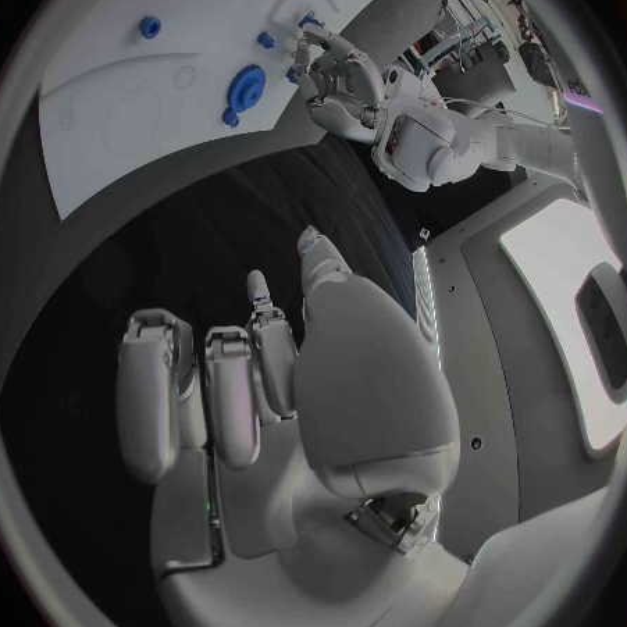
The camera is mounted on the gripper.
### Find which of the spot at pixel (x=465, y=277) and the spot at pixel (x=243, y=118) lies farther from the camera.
The spot at pixel (x=465, y=277) is farther.

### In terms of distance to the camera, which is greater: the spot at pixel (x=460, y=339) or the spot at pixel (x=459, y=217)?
I'd go with the spot at pixel (x=459, y=217).

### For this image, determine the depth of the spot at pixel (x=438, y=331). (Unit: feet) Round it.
Estimated at 5 ft.

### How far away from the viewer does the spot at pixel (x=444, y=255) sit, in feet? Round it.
Its depth is about 8 ft.

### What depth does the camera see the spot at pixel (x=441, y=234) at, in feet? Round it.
Close to 9 ft.

